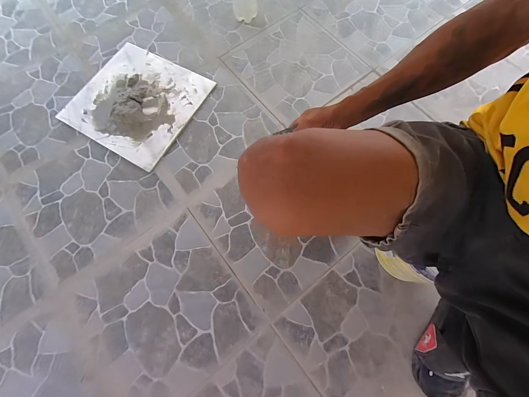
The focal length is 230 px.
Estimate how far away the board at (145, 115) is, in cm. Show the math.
Edge pixels: (169, 60), (105, 147)
Real span: about 36.2 cm
Span in the image = sqrt((169 - 105)^2 + (147 - 60)^2) = 108 px
Depth = focal length * real span / span in the image = 230 * 36.2 / 108 = 77.1 cm
